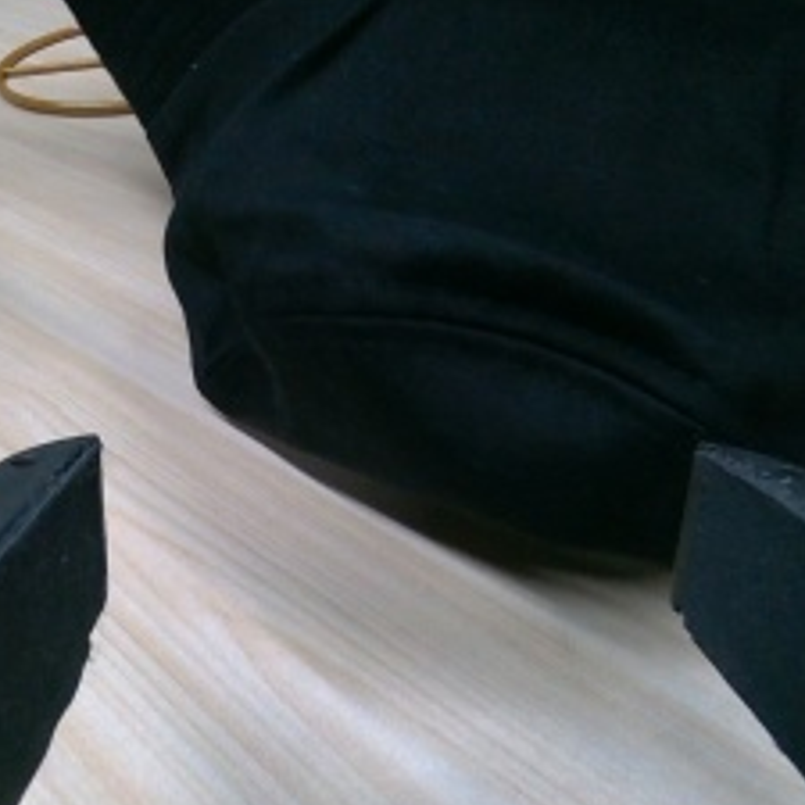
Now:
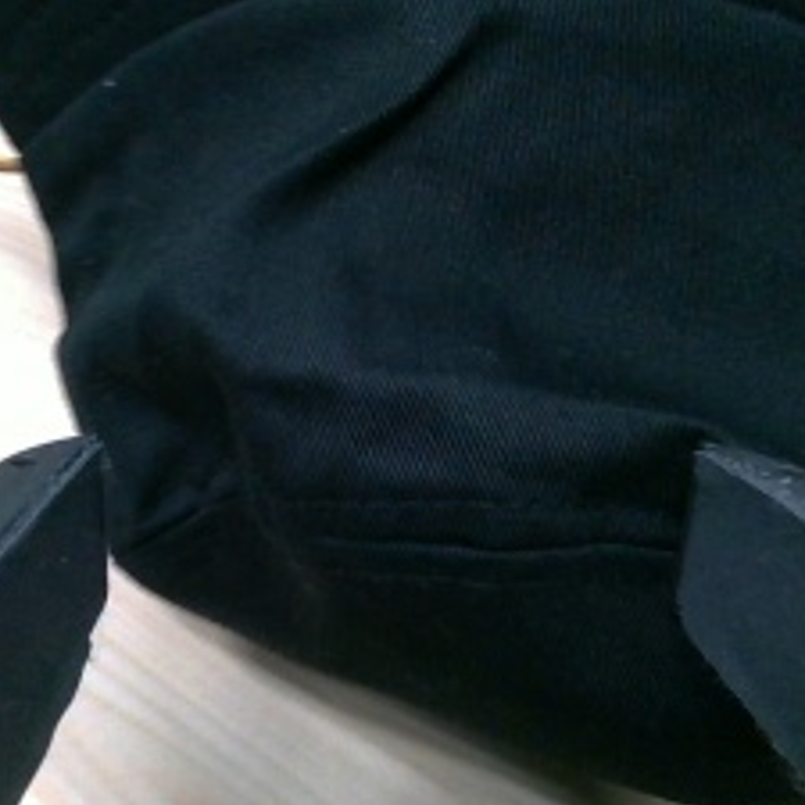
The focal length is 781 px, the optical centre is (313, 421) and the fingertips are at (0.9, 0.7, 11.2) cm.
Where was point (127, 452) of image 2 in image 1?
[195, 306]
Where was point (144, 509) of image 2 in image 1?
[209, 348]
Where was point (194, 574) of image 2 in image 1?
[240, 393]
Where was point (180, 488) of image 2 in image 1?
[227, 331]
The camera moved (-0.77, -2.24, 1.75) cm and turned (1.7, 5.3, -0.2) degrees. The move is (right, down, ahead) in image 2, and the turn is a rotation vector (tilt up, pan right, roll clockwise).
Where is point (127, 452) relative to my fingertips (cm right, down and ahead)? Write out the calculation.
Same point in image 1: (195, 306)
Lens distortion: small
Without the rotation = (195, 306) rotated by (-1.7, -5.3, 0.2) degrees = (121, 327)
Disparity in y = 327 − 452 = -125 px
Pixels from centre = 327 − 421 = -94 px
Depth = (focal length × move down − pixels from centre × move ahead) ÷ disparity = (781 × (-2.24) − (-94) × 1.75) ÷ (-125) = (-1749.44 − (-164.5)) ÷ (-125) = -1584.94 ÷ (-125) = 12.7 cm
Right of the camera = (x − centre x) × depth ÷ focal length = (127 − 313) × 12.7 ÷ 781 = -3.0 cm
Down from the camera = (y − centre y) × depth ÷ focal length = (452 − 421) × 12.7 ÷ 781 = 0.5 cm
Offset = (right, down, depth) − fingertips = (-3.0, 0.5, 12.7) − (0.9, 0.7, 11.2) = (-3.9, -0.2, 1.5) cm
Between the fingers? maybe
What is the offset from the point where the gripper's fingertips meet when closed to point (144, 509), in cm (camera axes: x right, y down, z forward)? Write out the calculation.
Same point in image 1: (209, 348)
Lens distortion: small
Without the rotation = (209, 348) rotated by (-1.7, -5.3, 0.2) degrees = (135, 370)
Disparity in y = 370 − 509 = -139 px
Pixels from centre = 370 − 421 = -51 px
Depth = (focal length × move down − pixels from centre × move ahead) ÷ disparity = (781 × (-2.24) − (-51) × 1.75) ÷ (-139) = (-1749.44 − (-89.25)) ÷ (-139) = -1660.19 ÷ (-139) = 11.9 cm
Right of the camera = (x − centre x) × depth ÷ focal length = (144 − 313) × 11.9 ÷ 781 = -2.6 cm
Down from the camera = (y − centre y) × depth ÷ focal length = (509 − 421) × 11.9 ÷ 781 = 1.3 cm
Offset = (right, down, depth) − fingertips = (-2.6, 1.3, 11.9) − (0.9, 0.7, 11.2) = (-3.5, 0.6, 0.7) cm
Between the fingers? maybe
